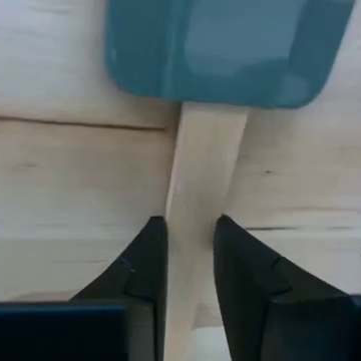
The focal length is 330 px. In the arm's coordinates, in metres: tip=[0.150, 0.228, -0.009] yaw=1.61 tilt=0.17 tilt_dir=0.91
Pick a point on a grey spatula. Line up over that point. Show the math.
Grey spatula: at (230, 45)
Where the gripper would land: (195, 234)
Gap right in the picture: about 0.003 m
Gap up in the picture: about 0.059 m
Picture right, in the arm's axes = (cos(yaw), sin(yaw)) = (cos(1.61), sin(1.61)) = (-0.039, 0.999)
Picture up, in the arm's axes = (-sin(yaw), cos(yaw)) = (-0.999, -0.039)
Move = gap right * picture right + gap up * picture up = 0.003 * (-0.039, 0.999) + 0.059 * (-0.999, -0.039) = (-0.059, 0.001) m
Target = tip + move = (0.150, 0.228) + (-0.059, 0.001) = (0.091, 0.229) m
Distance to move = sqrt((-0.059)^2 + 0.001^2) = 0.059 m
Lined up to begin with (within 0.02 m)? 0.059 >= 0.02, so no
